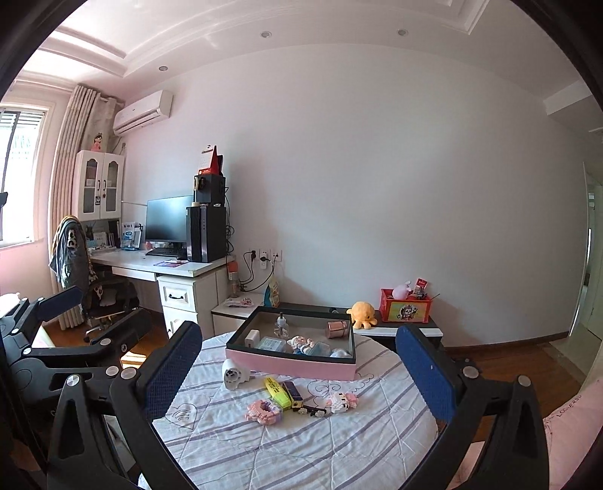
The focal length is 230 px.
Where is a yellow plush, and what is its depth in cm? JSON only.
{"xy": [361, 313], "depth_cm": 130.5}
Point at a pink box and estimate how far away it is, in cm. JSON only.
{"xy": [290, 364], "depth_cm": 43.8}
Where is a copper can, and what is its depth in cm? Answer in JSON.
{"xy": [338, 329], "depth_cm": 59.6}
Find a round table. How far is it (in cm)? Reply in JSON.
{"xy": [302, 445], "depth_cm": 26.4}
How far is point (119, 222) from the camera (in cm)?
192.9
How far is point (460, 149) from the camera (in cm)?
127.9
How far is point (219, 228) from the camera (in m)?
1.523
